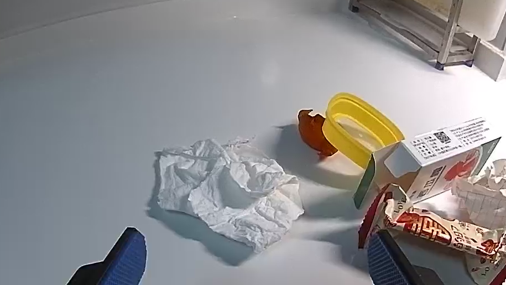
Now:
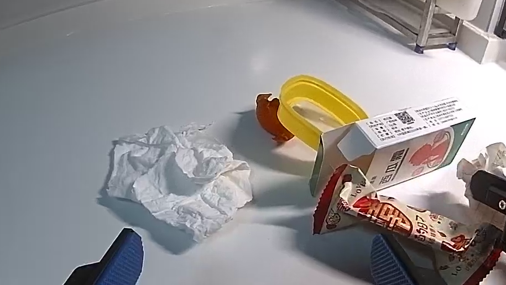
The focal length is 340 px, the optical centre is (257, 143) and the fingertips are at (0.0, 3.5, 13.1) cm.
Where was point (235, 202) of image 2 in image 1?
[290, 215]
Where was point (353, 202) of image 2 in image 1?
[396, 218]
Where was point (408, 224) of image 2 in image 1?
[447, 234]
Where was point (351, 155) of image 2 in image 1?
[398, 173]
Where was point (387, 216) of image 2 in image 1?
[429, 229]
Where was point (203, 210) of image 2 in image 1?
[260, 223]
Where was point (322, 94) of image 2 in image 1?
[360, 111]
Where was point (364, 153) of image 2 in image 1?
[410, 170]
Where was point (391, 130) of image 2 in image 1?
[432, 149]
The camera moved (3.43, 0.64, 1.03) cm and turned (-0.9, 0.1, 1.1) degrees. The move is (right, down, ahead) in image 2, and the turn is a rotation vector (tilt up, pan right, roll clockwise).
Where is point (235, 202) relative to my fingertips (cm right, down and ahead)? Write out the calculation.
In image 1: (290, 215)
Lens distortion: small
With the camera's turn undone = (290, 215) rotated by (0.9, -0.1, -1.1) degrees = (291, 209)
Disparity in x = 291 − 235 = 56 px
Pixels from centre = 291 − 257 = 34 px
Depth = (focal length × move right − pixels from centre × move ahead) / disparity = (340 × 3.43 − 34 × 1.03) / 56 = (1166.2 − 35.02) / 56 = 1131.18 / 56 = 20.2 cm
Right of the camera = (x − centre x) × depth / focal length = (235 − 257) × 20.2 / 340 = -1.3 cm
Down from the camera = (y − centre y) × depth / focal length = (202 − 143) × 20.2 / 340 = 3.5 cm
From the fingertips = (right, down, depth) − fingertips = (-1.3, 3.5, 20.2) − (0.0, 3.5, 13.1) = (-1.3, 0.0, 7.1) cm
Between the fingers? no
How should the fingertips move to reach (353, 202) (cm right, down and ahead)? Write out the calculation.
In image 1: (396, 218)
Lens distortion: too large to triangulate
Depth ≈ 17.7 cm
Right of the camera ≈ 5.2 cm
Down from the camera ≈ 3.2 cm
From the fingertips = (right, down, depth) − fingertips = (5.2, 3.2, 17.7) − (0.0, 3.5, 13.1) = (5.2, -0.3, 4.6) cm
Between the fingers? no
